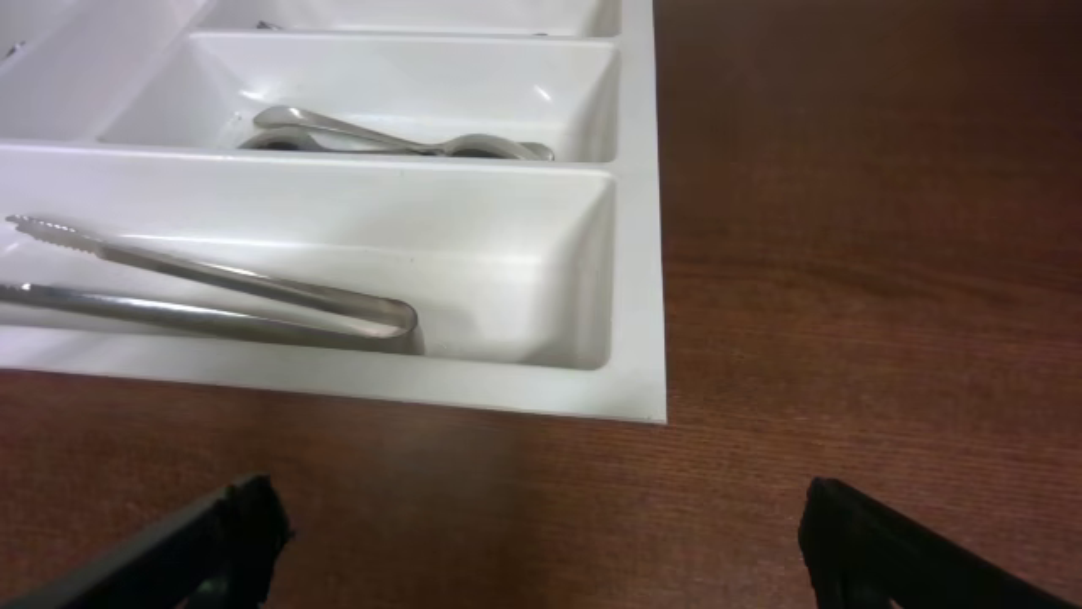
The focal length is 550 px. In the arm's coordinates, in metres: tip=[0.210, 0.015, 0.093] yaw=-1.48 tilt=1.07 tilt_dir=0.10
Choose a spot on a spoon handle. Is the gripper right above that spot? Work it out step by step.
Spoon handle: pixel (279, 115)
Spot straight below the gripper: (542, 600)
Gap right in the image ≈ -0.155 m
Gap up in the image ≈ 0.250 m
Image right, in the arm's axes = (cos(yaw), sin(yaw)) = (cos(-1.48), sin(-1.48)) = (0.091, -0.996)
Image up, in the arm's axes = (-sin(yaw), cos(yaw)) = (0.996, 0.091)
Move = gap right · image right + gap up · image up = -0.155 · (0.091, -0.996) + 0.250 · (0.996, 0.091) = (0.235, 0.177) m
Target = tip + move = (0.210, 0.015) + (0.235, 0.177) = (0.445, 0.192) m
Distance to move = √(0.235² + 0.177²) = 0.294 m
Lined up (within 0.02 m)? 0.294 ≥ 0.02, so no
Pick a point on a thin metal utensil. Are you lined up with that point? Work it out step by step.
Thin metal utensil: pixel (230, 323)
Spot straight below the gripper: (542, 600)
Gap right in the image ≈ -0.140 m
Gap up in the image ≈ 0.108 m
Image right, in the arm's axes = (cos(yaw), sin(yaw)) = (cos(-1.48), sin(-1.48)) = (0.091, -0.996)
Image up, in the arm's axes = (-sin(yaw), cos(yaw)) = (0.996, 0.091)
Move = gap right · image right + gap up · image up = -0.140 · (0.091, -0.996) + 0.108 · (0.996, 0.091) = (0.095, 0.149) m
Target = tip + move = (0.210, 0.015) + (0.095, 0.149) = (0.305, 0.164) m
Distance to move = √(0.095² + 0.149²) = 0.177 m
Lined up (within 0.02 m)? 0.177 ≥ 0.02, so no
